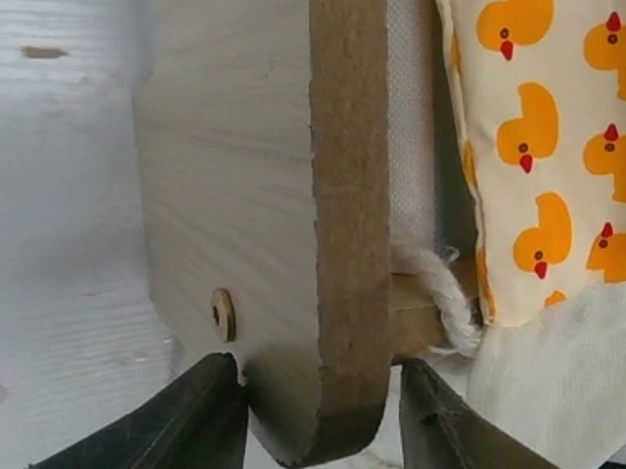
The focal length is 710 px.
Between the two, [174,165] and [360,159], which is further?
[174,165]

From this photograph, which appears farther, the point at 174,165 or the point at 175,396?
the point at 174,165

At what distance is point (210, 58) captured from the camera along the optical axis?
0.490ft

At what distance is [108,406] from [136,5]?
133mm

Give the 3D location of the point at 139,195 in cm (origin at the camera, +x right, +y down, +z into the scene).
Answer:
(-5.7, -1.3, 23.9)

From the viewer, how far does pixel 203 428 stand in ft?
0.35

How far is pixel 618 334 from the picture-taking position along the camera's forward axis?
211 mm

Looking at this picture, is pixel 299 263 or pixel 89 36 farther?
pixel 89 36

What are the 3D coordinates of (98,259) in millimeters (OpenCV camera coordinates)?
(-71, 8, 238)

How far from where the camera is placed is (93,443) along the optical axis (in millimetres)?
95

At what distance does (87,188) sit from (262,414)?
4.98 inches

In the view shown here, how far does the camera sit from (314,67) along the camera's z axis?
0.351 feet

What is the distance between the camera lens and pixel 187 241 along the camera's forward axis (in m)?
0.18

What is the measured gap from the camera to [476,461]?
8.6cm

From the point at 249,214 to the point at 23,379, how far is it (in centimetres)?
14.0

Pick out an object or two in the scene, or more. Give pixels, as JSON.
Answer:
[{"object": "rope knot", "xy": [453, 317]}]

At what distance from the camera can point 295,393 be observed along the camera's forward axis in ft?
0.39

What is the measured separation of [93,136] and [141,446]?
0.521ft
